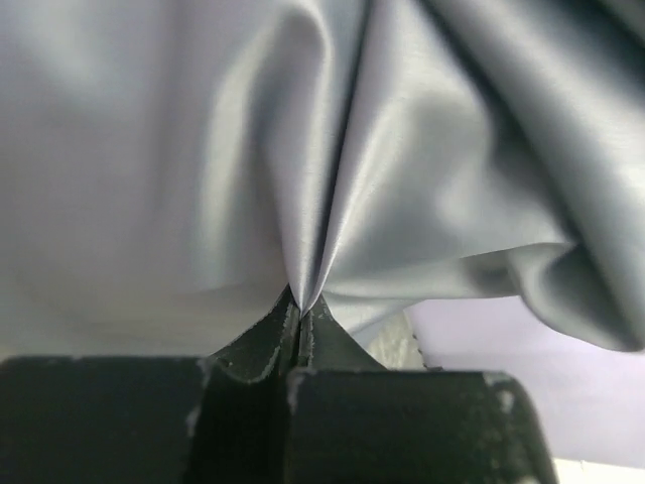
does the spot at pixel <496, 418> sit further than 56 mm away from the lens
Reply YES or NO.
NO
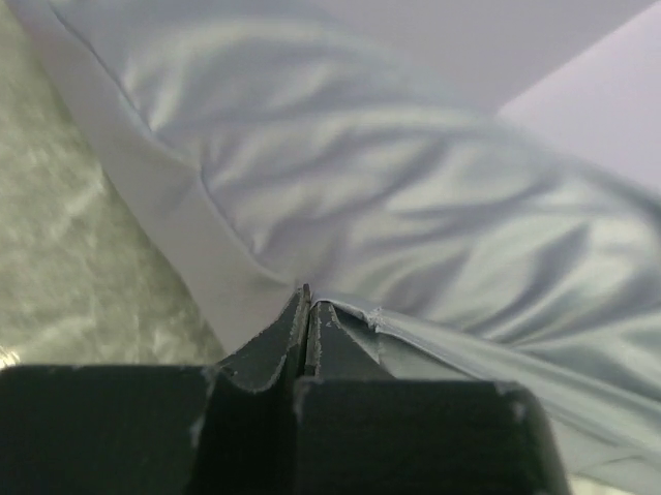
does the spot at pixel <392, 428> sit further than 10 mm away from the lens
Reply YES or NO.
YES
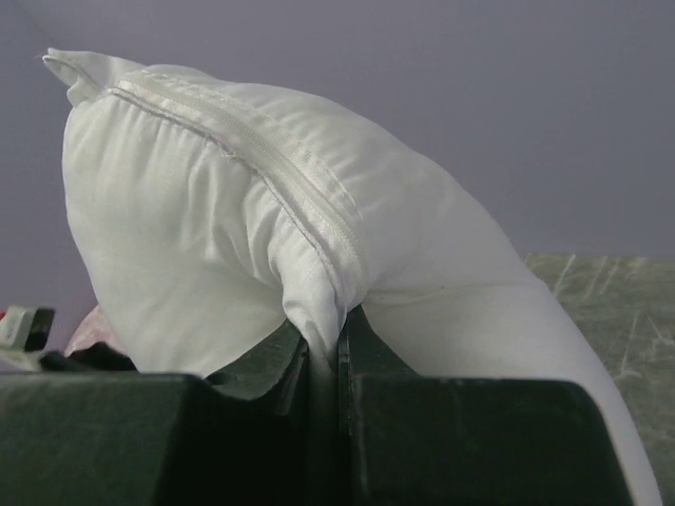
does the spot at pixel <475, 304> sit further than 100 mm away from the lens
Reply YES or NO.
YES
